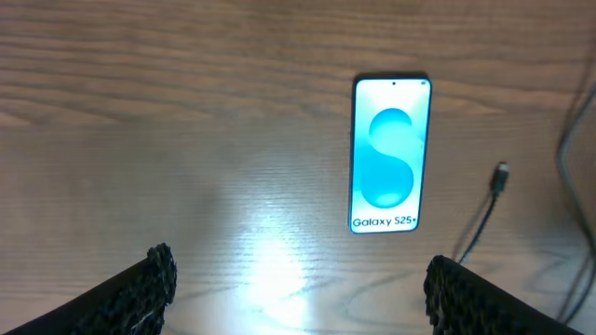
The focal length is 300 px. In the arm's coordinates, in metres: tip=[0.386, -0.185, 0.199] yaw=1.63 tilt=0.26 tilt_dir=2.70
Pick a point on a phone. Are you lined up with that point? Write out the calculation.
Phone: at (389, 94)
Spot straight below the gripper: (272, 155)
Offset right in the picture ≈ 0.109 m
Offset up in the picture ≈ 0.059 m
Picture right, in the arm's axes = (cos(yaw), sin(yaw)) = (cos(1.63), sin(1.63)) = (-0.059, 0.998)
Picture up, in the arm's axes = (-sin(yaw), cos(yaw)) = (-0.998, -0.059)
Move = offset right × picture right + offset up × picture up = 0.109 × (-0.059, 0.998) + 0.059 × (-0.998, -0.059) = (-0.065, 0.105) m
Goal = tip + move = (0.386, -0.185) + (-0.065, 0.105) = (0.321, -0.080) m
Distance to move = √((-0.065)² + 0.105²) = 0.123 m
Lined up (within 0.02 m)? 0.123 ≥ 0.02, so no
